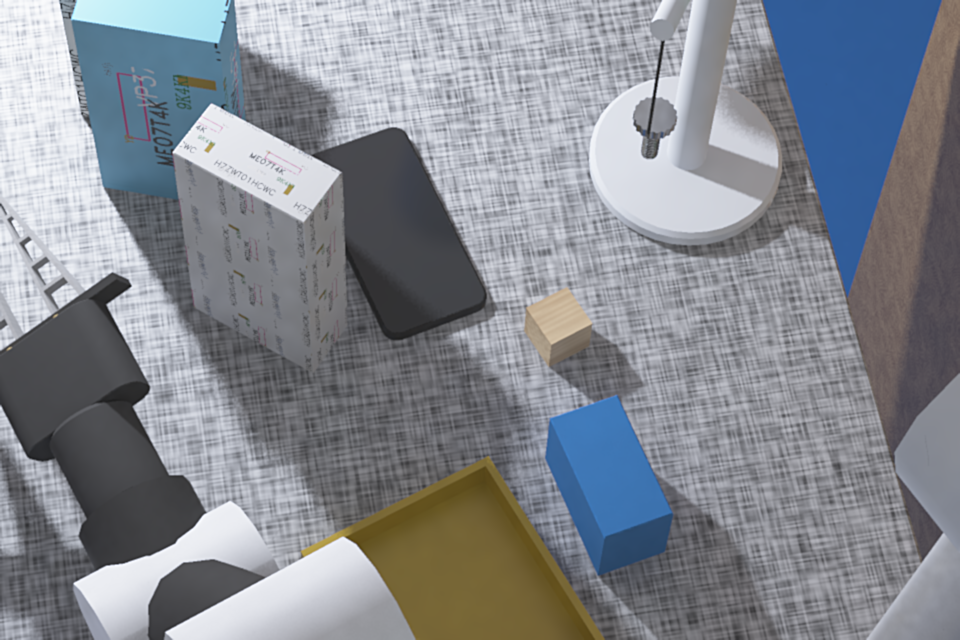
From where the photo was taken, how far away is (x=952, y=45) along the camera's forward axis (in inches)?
76.03

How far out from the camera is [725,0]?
1476mm

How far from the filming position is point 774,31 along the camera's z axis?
279.2 cm

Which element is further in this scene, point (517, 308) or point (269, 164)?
point (517, 308)

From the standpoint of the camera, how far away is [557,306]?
1.567 m

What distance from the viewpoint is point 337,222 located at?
1469 mm

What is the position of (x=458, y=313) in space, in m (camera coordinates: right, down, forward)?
(-0.013, -0.004, 1.588)

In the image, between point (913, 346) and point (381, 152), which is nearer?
point (381, 152)

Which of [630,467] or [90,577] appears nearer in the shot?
[90,577]

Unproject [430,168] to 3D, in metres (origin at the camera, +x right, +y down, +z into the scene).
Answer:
(-0.032, -0.098, 1.648)

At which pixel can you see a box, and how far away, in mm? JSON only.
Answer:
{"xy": [263, 236], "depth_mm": 1457}

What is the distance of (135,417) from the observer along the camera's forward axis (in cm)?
144.1

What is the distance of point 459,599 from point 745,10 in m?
0.472

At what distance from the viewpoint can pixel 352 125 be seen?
166.2 centimetres

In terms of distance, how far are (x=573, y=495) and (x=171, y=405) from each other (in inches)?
10.06

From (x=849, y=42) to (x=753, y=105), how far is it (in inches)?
45.65

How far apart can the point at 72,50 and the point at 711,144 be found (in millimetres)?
412

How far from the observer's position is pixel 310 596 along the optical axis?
1198 mm
